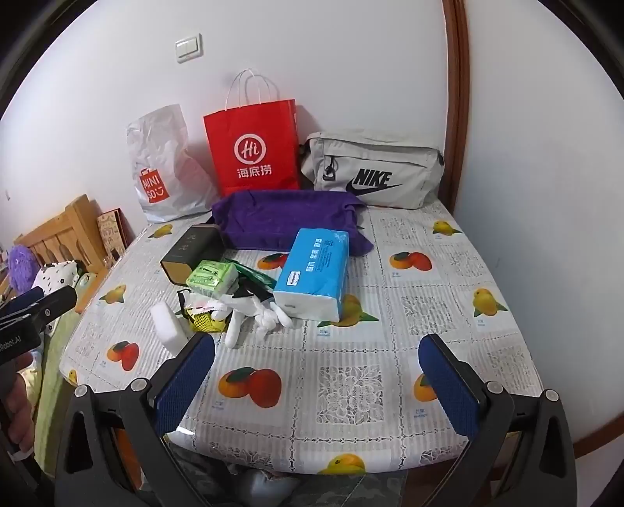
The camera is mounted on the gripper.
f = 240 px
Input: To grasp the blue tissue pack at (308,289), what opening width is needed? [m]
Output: 0.09 metres
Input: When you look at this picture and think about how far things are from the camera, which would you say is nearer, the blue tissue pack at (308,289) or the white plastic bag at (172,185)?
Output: the blue tissue pack
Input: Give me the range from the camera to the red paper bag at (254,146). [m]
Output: 0.55 metres
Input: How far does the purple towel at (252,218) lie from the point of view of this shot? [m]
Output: 0.57 metres
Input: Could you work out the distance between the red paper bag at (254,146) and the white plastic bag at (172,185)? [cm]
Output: 24 centimetres
